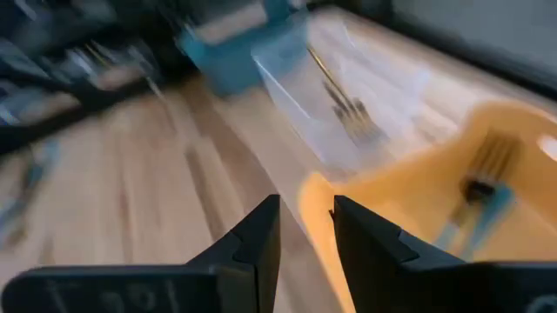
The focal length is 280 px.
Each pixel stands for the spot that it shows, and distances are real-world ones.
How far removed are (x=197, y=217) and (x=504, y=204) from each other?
309 millimetres

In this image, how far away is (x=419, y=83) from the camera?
0.40 m

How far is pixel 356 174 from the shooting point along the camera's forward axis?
317 millimetres

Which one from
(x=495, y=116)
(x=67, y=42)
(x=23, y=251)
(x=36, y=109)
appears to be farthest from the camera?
(x=67, y=42)

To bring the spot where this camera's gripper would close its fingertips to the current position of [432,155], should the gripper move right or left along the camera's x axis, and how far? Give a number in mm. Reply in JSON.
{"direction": "right", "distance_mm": 124}

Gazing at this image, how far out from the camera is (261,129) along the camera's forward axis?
1.338ft

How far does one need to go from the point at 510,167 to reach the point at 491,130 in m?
0.04

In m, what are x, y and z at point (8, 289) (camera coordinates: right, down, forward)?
(-0.035, 0.017, 0.035)

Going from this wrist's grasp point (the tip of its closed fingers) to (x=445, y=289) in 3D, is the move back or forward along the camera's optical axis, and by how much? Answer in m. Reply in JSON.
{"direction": "back", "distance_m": 0.065}

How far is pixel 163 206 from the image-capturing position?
35.2 cm

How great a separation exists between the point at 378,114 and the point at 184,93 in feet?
1.16

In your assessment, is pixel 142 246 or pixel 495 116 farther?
pixel 142 246

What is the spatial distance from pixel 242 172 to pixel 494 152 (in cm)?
26.7

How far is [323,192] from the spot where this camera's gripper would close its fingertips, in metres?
0.13

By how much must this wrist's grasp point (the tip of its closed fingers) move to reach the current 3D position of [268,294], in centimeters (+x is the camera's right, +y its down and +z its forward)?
(-1.5, 1.8, -3.4)

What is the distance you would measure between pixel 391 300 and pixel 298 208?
24.6 centimetres

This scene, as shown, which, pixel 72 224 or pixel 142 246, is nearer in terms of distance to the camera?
pixel 142 246

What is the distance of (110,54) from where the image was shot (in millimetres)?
852

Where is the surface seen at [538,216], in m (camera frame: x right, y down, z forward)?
(0.214, 0.051, 0.235)

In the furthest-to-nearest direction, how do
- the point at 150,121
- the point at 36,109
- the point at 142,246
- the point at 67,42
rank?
the point at 67,42 > the point at 36,109 > the point at 150,121 > the point at 142,246

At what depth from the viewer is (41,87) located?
48.2cm

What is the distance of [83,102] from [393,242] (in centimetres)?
64.0

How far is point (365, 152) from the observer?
1.086 feet

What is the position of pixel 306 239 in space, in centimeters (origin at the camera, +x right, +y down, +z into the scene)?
(2.3, 8.3, 28.0)

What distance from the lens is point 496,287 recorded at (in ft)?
0.12

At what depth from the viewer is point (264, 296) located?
6.9 centimetres

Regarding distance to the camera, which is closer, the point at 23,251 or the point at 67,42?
the point at 23,251
